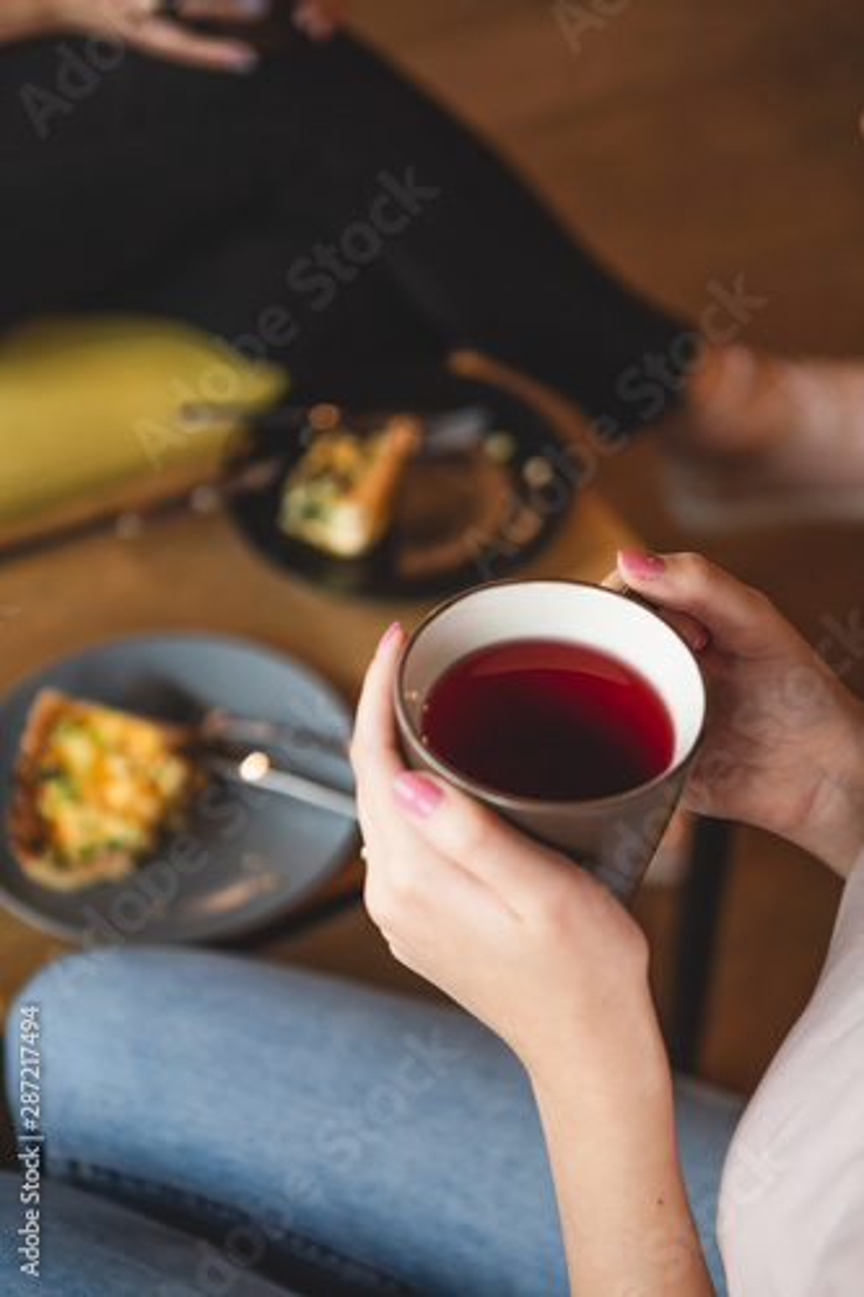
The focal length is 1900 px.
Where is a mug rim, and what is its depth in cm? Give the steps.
Location: (543, 800)
Opposite edges: (395, 696), (707, 714)
Apparent size = √((707 - 395)² + (714 - 696)²) = 313 px
Real size ≈ 9.4 cm
Distance = focal length · real size / apparent size = 1900 · 9.4 / 313 = 57.1 cm
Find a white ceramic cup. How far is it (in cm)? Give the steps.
Location: (587, 626)
Opposite edges: (465, 592), (662, 831)
Apparent size = √((662 - 465)² + (831 - 592)²) = 310 px
Real size ≈ 9.8 cm
Distance = focal length · real size / apparent size = 1900 · 9.8 / 310 = 60.1 cm
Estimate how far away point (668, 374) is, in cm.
118.3
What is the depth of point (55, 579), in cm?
93.1
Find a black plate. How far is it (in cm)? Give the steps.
Location: (432, 496)
Opposite edges: (232, 514), (569, 478)
Apparent size = √((569 - 232)² + (514 - 478)²) = 339 px
Real size ≈ 17.5 cm
Distance = focal length · real size / apparent size = 1900 · 17.5 / 339 = 98.1 cm
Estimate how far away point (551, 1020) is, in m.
0.600
